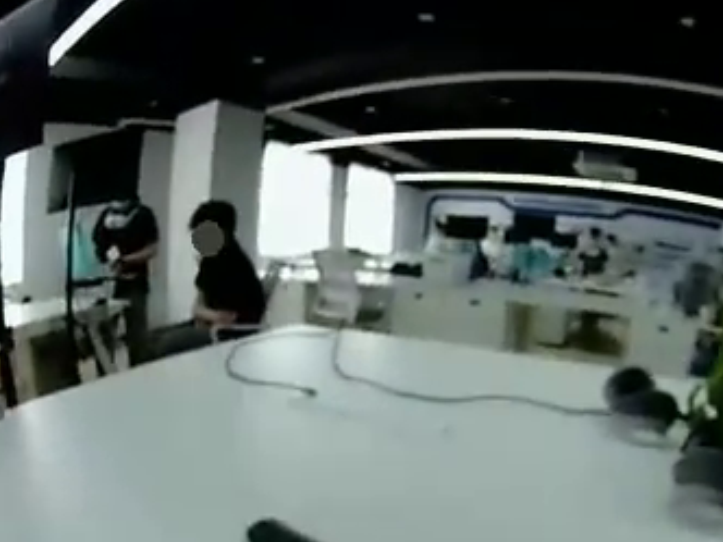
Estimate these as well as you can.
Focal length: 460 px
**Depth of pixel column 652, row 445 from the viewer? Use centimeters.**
approximately 54.8cm

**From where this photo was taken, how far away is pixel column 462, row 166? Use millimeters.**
approximately 5749mm

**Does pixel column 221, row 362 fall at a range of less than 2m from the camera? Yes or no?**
yes

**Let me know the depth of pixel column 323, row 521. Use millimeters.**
approximately 397mm

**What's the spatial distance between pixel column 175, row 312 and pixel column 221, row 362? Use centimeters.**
approximately 337.7cm

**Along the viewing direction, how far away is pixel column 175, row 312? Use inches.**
approximately 160.0in

